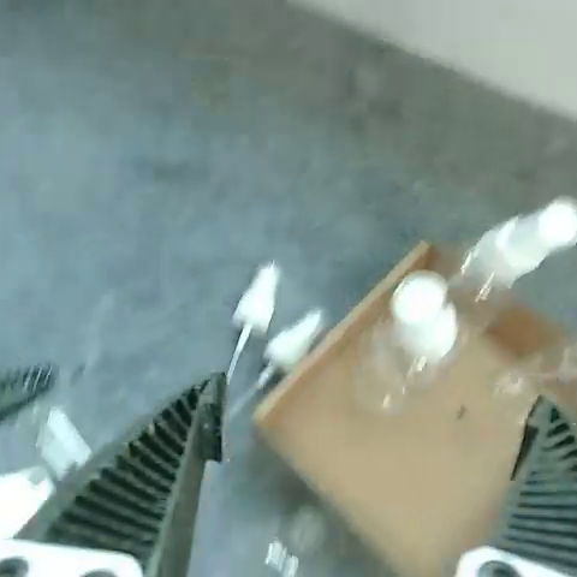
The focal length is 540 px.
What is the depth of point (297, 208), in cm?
37.6
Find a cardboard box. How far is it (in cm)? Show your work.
Location: (416, 480)
Edge pixels: (335, 509), (531, 313)
Span in pixels = √((531 − 335)² + (509 − 313)²) = 277 px
Actual span ≈ 15.4 cm
Distance = focal length × actual span / span in pixels = 540 × 15.4 / 277 = 30.0 cm
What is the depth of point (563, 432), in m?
0.103
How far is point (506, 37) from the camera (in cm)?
38.3
